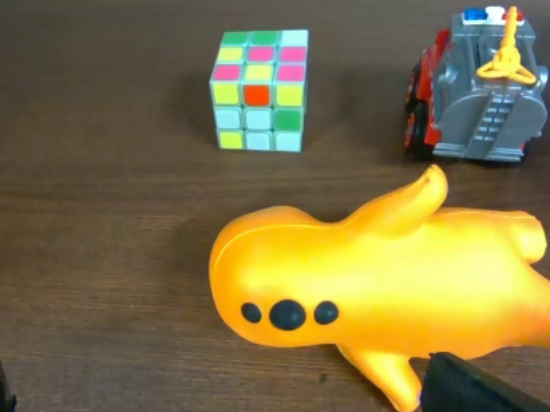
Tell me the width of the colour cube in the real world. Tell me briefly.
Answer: I'd estimate 6 centimeters.
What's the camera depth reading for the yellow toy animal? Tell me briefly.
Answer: Roughly 17 centimeters.
